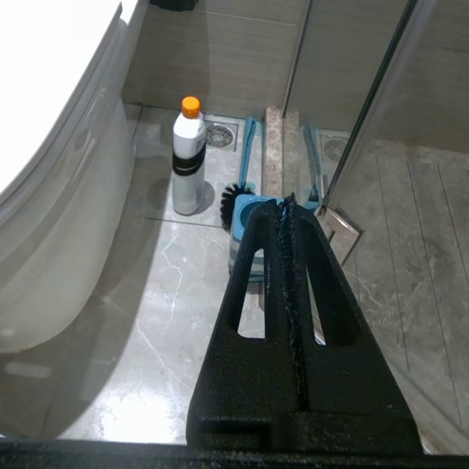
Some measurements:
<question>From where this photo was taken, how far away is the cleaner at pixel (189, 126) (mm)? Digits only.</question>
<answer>754</answer>
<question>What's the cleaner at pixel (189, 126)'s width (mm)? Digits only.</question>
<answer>61</answer>
